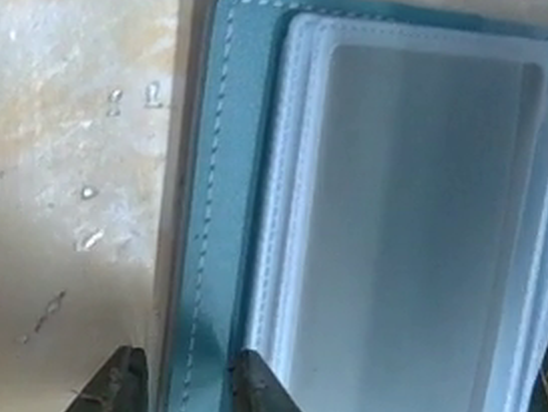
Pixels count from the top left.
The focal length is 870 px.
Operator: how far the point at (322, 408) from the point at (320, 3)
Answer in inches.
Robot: 3.1 inches
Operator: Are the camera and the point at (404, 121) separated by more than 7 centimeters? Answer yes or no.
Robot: yes
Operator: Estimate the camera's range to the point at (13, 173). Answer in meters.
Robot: 0.131 meters
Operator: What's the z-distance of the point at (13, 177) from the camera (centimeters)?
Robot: 13.2 centimeters
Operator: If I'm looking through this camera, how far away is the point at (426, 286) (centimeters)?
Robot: 18.1 centimeters
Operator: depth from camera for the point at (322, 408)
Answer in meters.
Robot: 0.173 meters
